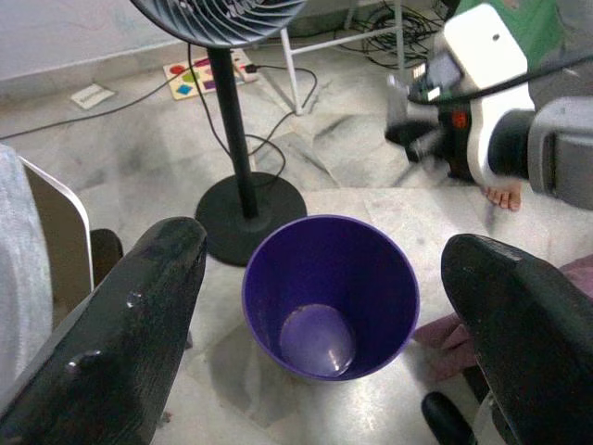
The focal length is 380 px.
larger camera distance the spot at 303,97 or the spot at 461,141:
the spot at 303,97
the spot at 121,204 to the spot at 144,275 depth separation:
36.1 in
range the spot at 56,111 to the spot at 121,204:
17.8 in
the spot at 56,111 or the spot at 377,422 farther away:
the spot at 56,111
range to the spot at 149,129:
44.7 in
